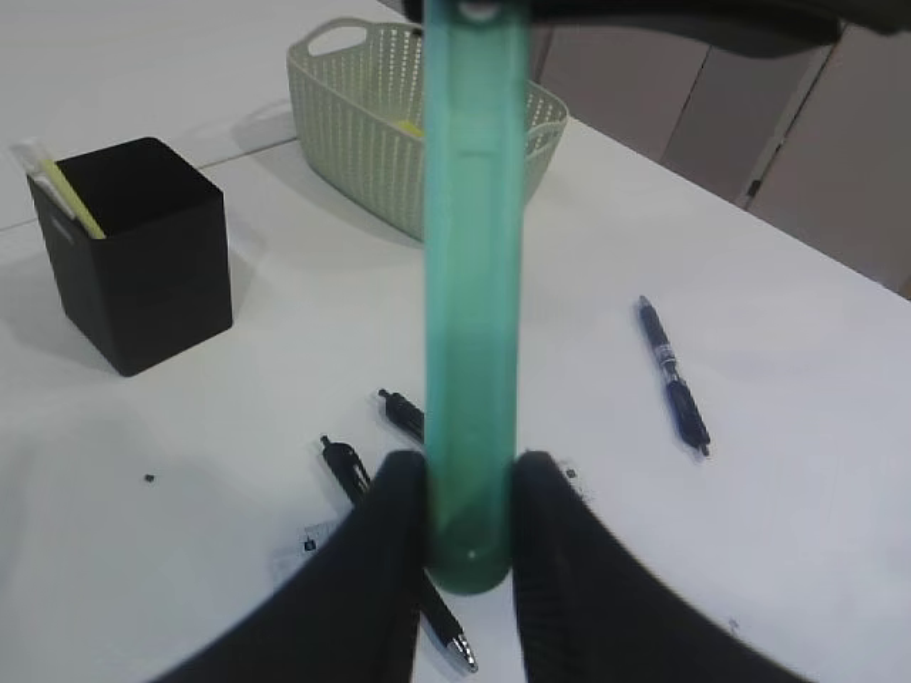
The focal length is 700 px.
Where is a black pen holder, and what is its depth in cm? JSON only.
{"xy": [144, 290], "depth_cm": 37.6}
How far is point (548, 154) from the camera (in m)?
0.545
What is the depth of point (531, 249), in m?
0.563
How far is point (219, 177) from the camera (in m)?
0.568
